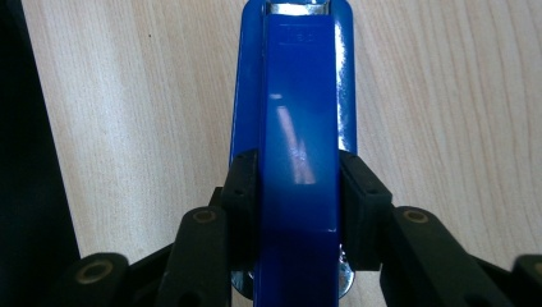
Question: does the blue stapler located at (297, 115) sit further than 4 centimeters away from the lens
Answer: Yes.

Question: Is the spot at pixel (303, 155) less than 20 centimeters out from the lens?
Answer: Yes.

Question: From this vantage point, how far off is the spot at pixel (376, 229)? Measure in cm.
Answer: 7.2 centimeters.

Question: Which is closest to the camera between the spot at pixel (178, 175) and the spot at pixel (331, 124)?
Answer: The spot at pixel (331, 124).

